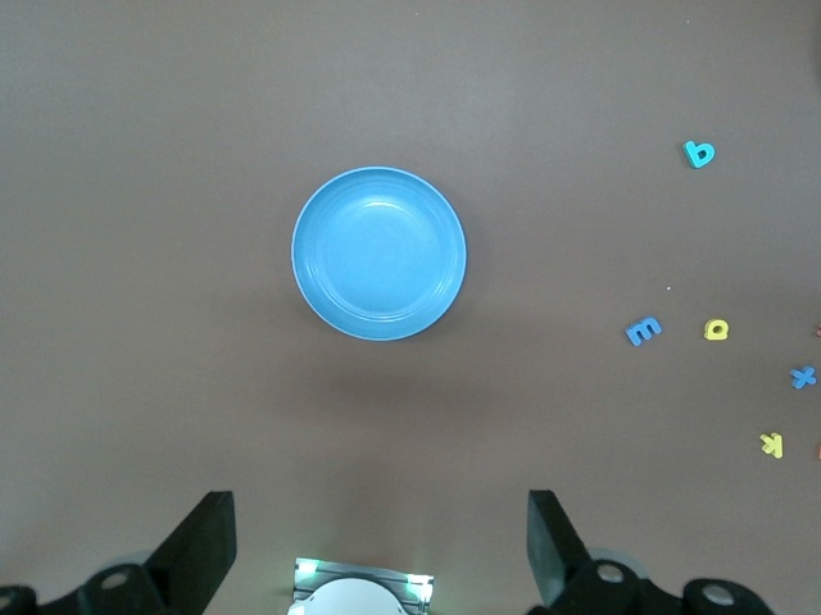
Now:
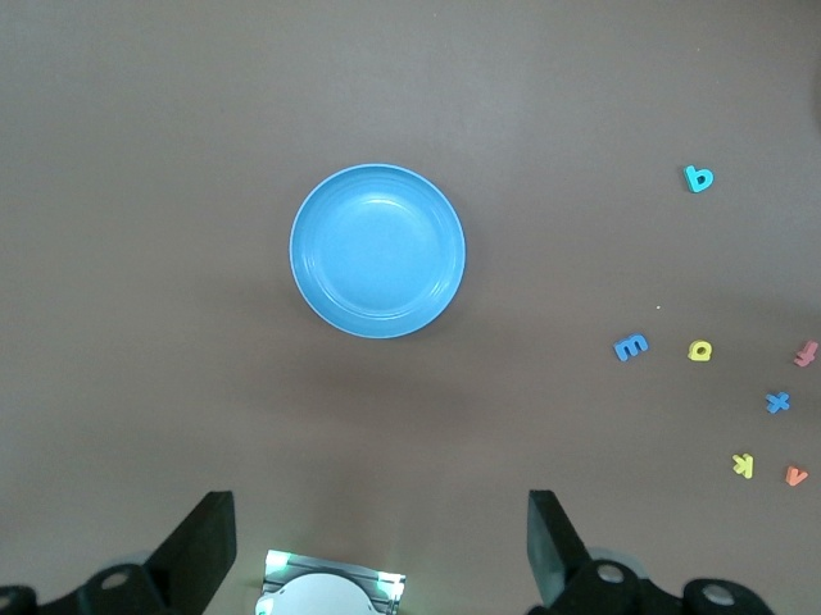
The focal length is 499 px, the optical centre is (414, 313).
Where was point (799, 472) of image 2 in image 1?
out of view
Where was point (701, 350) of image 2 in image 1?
[717, 329]
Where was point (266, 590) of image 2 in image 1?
[296, 597]
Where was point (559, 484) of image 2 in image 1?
[578, 478]
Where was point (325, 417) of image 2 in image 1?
[340, 422]
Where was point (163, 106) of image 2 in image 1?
[160, 129]
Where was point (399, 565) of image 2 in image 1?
[426, 567]
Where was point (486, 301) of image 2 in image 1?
[492, 295]
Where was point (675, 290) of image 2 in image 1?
[685, 269]
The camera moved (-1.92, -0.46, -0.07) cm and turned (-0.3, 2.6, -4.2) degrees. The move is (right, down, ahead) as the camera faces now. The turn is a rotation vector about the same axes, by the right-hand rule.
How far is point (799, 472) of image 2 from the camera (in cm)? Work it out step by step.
In image 1: out of view, so can't triangulate
Depth by eye ≈ 65.3 cm
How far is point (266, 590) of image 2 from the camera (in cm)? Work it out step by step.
In image 1: (296, 597)
Lens distortion: small
Corrected for the turn = (296, 597) rotated by (0.3, -2.6, 4.2) degrees = (252, 587)
Parallax in x = 252 − 266 = -14 px
Pixels from centre = 252 − 414 = -162 px
Depth = (focal length × move right − pixels from centre × move ahead) / parallax = (499 × (-1.92) − (-162) × (-0.07)) / (-14) = (-958.08 − 11.34) / (-14) = -969.42 / (-14) = 69.2 cm
